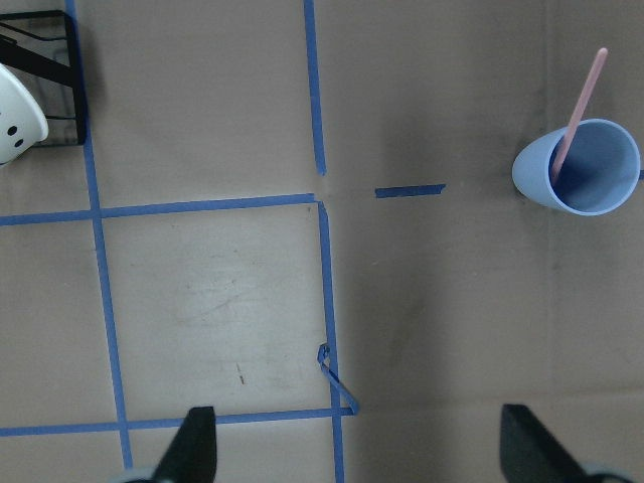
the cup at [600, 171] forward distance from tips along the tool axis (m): 0.272
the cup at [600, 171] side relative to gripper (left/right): right
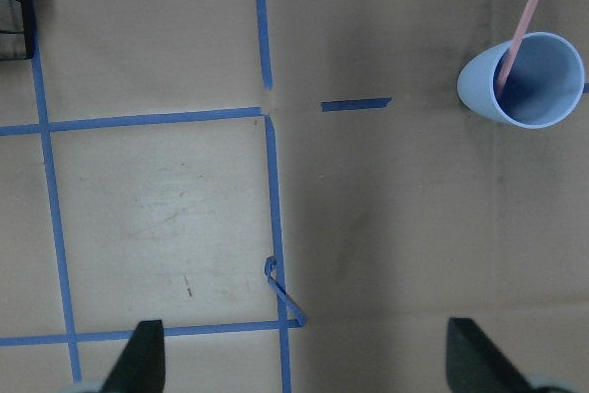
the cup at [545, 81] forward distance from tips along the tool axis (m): 0.271
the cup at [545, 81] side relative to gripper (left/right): right
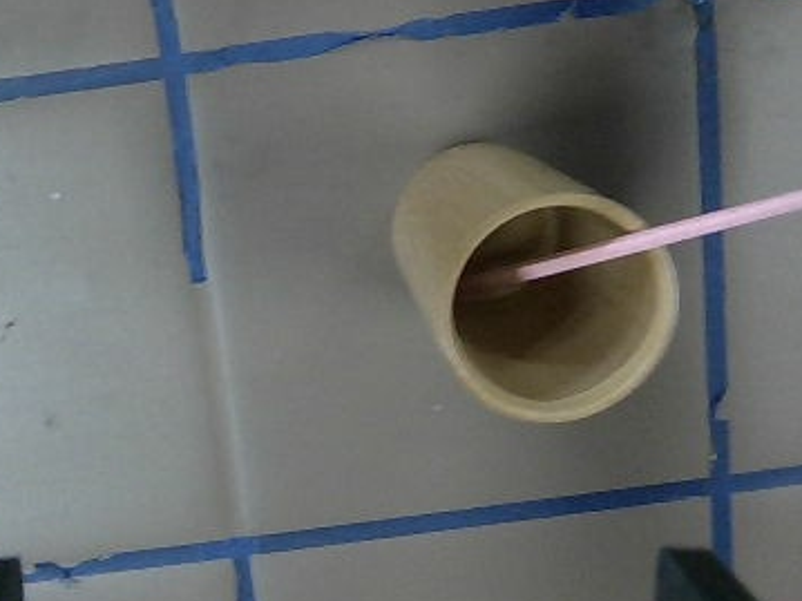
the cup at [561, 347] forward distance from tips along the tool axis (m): 0.247
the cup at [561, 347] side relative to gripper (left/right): right
